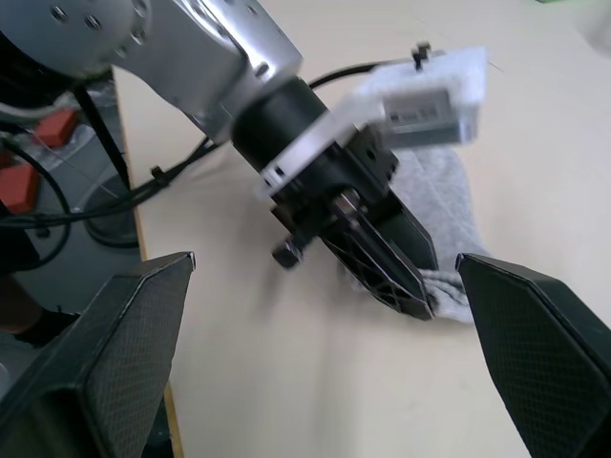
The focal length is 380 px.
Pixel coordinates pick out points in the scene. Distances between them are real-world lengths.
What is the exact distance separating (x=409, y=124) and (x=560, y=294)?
9.2 cm

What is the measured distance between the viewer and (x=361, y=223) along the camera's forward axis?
0.550 ft

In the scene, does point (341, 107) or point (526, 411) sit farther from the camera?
point (341, 107)

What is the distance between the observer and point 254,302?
225mm

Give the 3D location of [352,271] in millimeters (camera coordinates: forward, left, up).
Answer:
(182, -23, -22)

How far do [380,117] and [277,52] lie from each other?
5.6 centimetres

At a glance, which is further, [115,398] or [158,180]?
[158,180]

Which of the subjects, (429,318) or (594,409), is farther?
(429,318)

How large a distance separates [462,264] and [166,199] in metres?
0.24

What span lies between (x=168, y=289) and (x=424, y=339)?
15.3cm

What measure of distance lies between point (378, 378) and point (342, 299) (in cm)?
4.9

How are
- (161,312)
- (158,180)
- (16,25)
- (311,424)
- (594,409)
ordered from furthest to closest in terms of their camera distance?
1. (158,180)
2. (311,424)
3. (16,25)
4. (161,312)
5. (594,409)

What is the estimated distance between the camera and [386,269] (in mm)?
172

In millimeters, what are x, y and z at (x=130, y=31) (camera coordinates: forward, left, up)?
(144, 68, 76)

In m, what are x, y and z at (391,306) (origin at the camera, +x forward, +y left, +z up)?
(0.186, -0.043, -0.040)

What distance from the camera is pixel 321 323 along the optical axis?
0.695ft

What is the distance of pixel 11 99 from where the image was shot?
0.16m

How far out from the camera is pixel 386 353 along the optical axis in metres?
0.20

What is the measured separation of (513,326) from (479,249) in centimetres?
15.6

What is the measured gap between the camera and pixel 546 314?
0.218ft

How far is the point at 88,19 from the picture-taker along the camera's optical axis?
135mm

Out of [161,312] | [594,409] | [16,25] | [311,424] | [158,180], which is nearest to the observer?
[594,409]

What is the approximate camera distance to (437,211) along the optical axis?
24.1 cm
